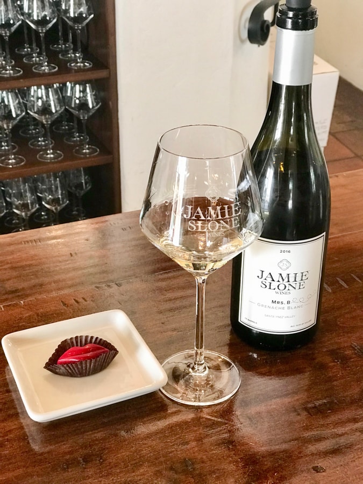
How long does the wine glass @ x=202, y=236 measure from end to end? 23.9 centimetres.
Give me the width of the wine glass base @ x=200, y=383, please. 6.6 centimetres.
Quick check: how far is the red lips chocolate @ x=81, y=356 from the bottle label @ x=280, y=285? 19.2 centimetres.
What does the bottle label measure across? 8.8 centimetres.
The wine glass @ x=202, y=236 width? 9.9 centimetres.
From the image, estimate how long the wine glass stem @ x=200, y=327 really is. 8.6 centimetres.
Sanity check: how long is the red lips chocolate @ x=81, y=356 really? 6.7 centimetres.
